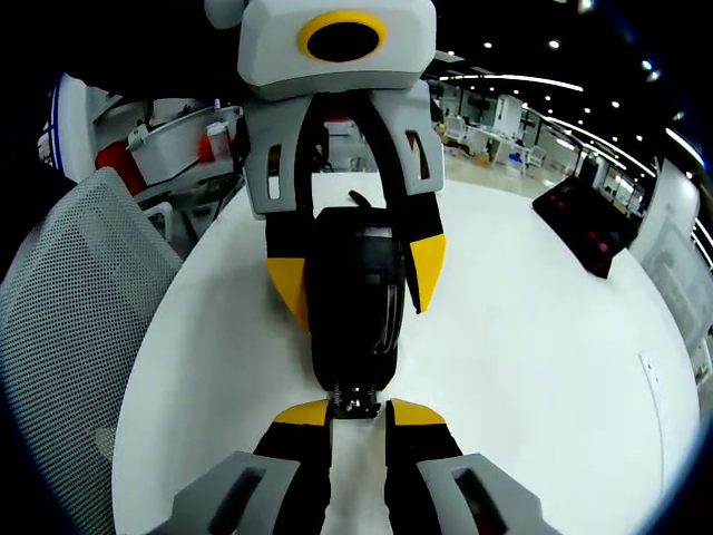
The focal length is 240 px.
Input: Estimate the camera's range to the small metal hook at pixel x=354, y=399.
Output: About 115 mm from the camera.
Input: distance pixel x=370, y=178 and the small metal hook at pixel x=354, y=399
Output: Close to 398 mm.
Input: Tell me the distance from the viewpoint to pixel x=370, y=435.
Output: I'd estimate 116 mm.
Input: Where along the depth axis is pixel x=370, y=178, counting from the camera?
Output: It's about 416 mm away.
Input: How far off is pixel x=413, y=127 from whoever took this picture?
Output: That's 95 mm.
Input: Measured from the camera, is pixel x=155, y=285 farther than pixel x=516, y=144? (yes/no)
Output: No
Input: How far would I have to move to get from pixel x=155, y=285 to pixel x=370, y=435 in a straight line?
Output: About 257 mm, straight-line.
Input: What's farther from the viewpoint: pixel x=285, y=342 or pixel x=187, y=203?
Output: Probably pixel x=187, y=203.
